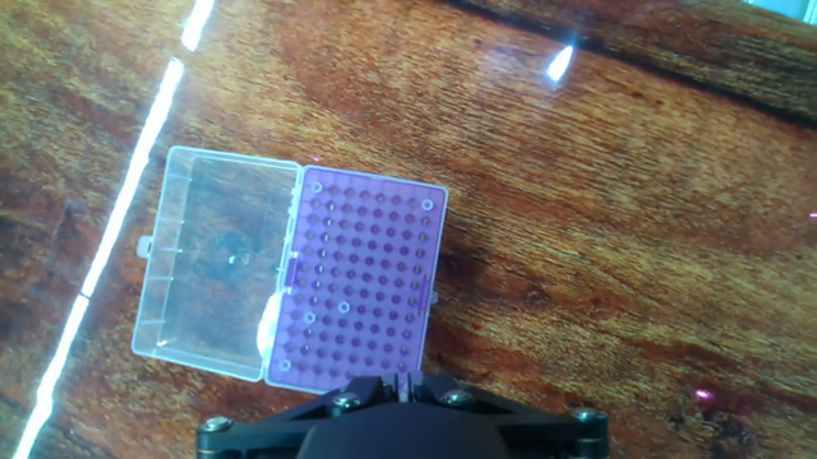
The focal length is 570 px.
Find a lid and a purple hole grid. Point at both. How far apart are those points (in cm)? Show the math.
Lid: at (213, 246), depth ≈ 36.5 cm
Purple hole grid: at (367, 235), depth ≈ 31.7 cm
Difference in the image plane ≈ 10.1 cm
Depth difference = 36.5 − 31.7 = 4.8 cm
Total distance = √(difference in the image plane² + depth difference²) = √(10.1² + 4.8²) = 11.2 cm
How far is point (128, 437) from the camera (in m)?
0.360
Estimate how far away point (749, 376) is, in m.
0.348
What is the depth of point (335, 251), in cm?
31.7
